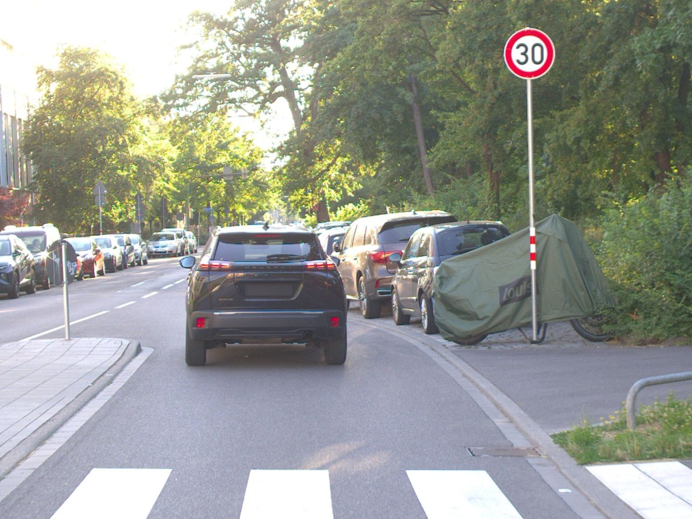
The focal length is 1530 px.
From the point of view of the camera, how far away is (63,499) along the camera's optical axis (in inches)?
346

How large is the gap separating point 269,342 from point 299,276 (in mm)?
765

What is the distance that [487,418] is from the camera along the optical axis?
41.5ft

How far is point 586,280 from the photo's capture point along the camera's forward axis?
18240 mm

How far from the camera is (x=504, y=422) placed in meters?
12.3

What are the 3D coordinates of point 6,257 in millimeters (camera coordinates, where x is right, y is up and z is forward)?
(-8736, 44, 39227)

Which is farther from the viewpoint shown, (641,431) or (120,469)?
(641,431)

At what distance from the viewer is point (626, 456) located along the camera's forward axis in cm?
1012

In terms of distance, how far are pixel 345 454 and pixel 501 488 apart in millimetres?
1616

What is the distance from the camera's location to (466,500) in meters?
8.90

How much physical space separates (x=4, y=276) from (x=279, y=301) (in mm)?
24127

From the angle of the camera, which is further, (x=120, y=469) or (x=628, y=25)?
(x=628, y=25)

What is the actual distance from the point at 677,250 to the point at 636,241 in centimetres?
132

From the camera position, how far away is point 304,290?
15857 millimetres

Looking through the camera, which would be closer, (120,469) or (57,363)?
(120,469)

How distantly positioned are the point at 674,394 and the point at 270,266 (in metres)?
4.66

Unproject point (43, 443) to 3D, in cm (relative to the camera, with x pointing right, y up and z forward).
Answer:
(-215, -130, 1087)

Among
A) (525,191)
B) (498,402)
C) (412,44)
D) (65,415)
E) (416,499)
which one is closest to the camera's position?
(416,499)

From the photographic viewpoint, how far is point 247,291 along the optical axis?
1589 centimetres

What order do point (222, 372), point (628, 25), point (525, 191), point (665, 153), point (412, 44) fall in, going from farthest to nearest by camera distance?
point (525, 191)
point (412, 44)
point (665, 153)
point (628, 25)
point (222, 372)

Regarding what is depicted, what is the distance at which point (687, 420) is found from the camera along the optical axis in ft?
35.8

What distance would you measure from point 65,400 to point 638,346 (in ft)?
23.5

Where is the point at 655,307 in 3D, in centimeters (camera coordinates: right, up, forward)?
(365, -56, 1799)
